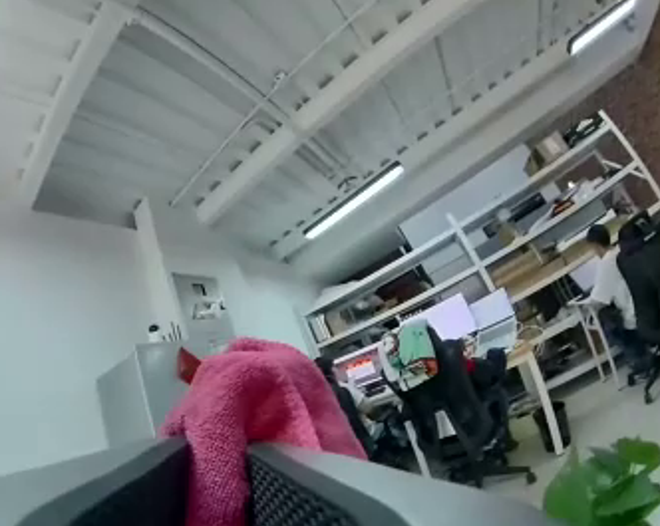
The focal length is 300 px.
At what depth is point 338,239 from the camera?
3.953 meters

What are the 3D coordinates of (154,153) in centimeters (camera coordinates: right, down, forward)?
(-122.5, -84.5, 188.5)

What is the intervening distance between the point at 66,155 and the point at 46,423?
1727 mm

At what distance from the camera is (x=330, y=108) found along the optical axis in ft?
6.870

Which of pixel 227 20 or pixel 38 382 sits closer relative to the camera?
pixel 38 382

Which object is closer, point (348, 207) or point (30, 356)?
point (30, 356)

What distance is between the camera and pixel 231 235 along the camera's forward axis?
10.332 ft

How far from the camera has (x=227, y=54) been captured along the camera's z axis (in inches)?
62.08

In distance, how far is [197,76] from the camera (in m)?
1.591

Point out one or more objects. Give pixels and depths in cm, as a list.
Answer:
- cloth [225, 473]: 8.3 cm

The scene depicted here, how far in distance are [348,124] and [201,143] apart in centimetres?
130.1

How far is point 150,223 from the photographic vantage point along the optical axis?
206.0cm

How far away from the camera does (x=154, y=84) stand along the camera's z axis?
4.821 feet

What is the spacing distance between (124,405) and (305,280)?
311.8cm

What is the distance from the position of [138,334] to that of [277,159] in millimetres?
1677

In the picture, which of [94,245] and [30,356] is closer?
[30,356]

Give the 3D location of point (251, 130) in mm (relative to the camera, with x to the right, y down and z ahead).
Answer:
(-548, -1036, 2183)

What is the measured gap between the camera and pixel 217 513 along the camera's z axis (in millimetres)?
76
